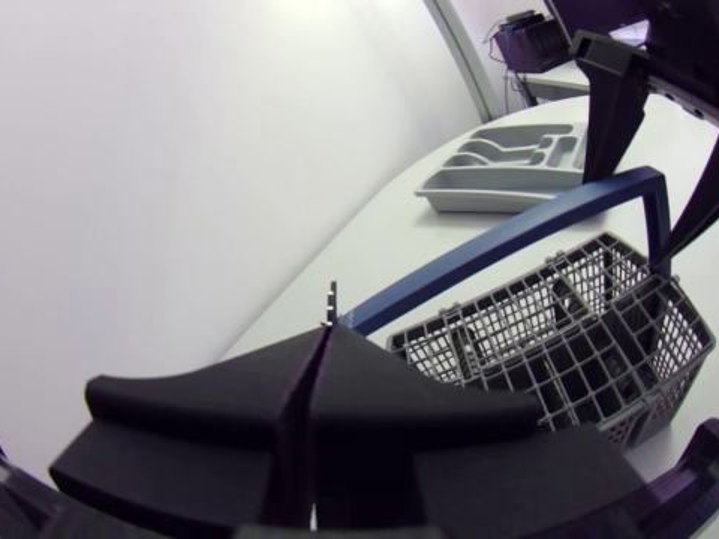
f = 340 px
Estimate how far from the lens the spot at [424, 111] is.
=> 104.9 centimetres
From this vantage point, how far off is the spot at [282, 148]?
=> 71.6 centimetres
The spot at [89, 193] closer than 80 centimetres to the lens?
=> yes
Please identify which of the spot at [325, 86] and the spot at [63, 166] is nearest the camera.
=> the spot at [63, 166]
